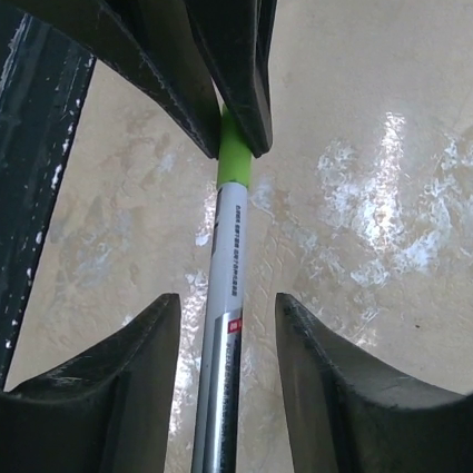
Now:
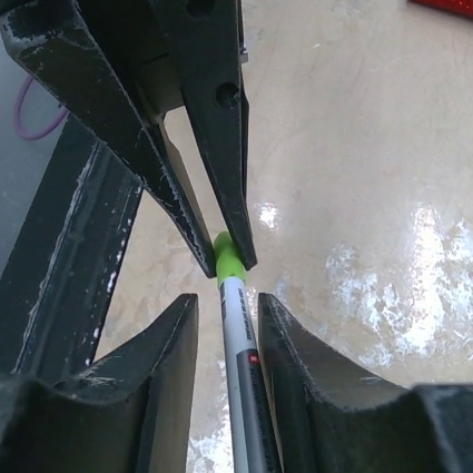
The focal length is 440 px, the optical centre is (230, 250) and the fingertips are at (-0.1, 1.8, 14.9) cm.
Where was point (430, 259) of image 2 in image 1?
[440, 164]
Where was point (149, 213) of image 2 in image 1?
[103, 92]
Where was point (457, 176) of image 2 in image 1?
out of view
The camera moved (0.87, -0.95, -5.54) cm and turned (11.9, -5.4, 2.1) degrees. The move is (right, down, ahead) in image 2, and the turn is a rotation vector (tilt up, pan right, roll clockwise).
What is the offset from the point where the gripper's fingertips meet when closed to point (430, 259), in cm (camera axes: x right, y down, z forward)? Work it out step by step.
In image 1: (440, 164)
Lens distortion: small
With the camera's turn undone = (440, 164) rotated by (-11.9, 5.4, -2.1) degrees = (487, 246)
Parallax in x = 487 − 430 = 57 px
Pixels from centre = 487 − 230 = 257 px
Depth = (focal length × move right − pixels from centre × move ahead) ÷ parallax = (440 × 0.87 − 257 × (-5.54)) ÷ 57 = (382.8 − (-1423.78)) ÷ 57 = 1806.58 ÷ 57 = 31.7 cm
Right of the camera = (x − centre x) × depth ÷ focal length = (430 − 230) × 31.7 ÷ 440 = 14.4 cm
Down from the camera = (y − centre y) × depth ÷ focal length = (259 − 250) × 31.7 ÷ 440 = 0.6 cm
From the fingertips = (right, down, depth) − fingertips = (14.4, 0.6, 31.7) − (-0.1, 1.8, 14.9) = (14.5, -1.2, 16.8) cm
If I closed now, would that point be between the fingertips? no
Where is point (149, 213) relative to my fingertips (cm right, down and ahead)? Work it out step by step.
In image 1: (103, 92)
Lens distortion: small
With the camera's turn undone = (103, 92) rotated by (-11.9, 5.4, -2.1) degrees = (148, 195)
Parallax in y = 195 − 213 = -18 px
Pixels from centre = 195 − 250 = -55 px
Depth = (focal length × move down − pixels from centre × move ahead) ÷ parallax = (440 × (-0.95) − (-55) × (-5.54)) ÷ (-18) = (-418 − 304.7) ÷ (-18) = -722.7 ÷ (-18) = 40.2 cm
Right of the camera = (x − centre x) × depth ÷ focal length = (149 − 230) × 40.2 ÷ 440 = -7.4 cm
Down from the camera = (y − centre y) × depth ÷ focal length = (213 − 250) × 40.2 ÷ 440 = -3.4 cm
From the fingertips = (right, down, depth) − fingertips = (-7.4, -3.4, 40.2) − (-0.1, 1.8, 14.9) = (-7.3, -5.2, 25.3) cm
If I closed now, would that point be between the fingertips? no
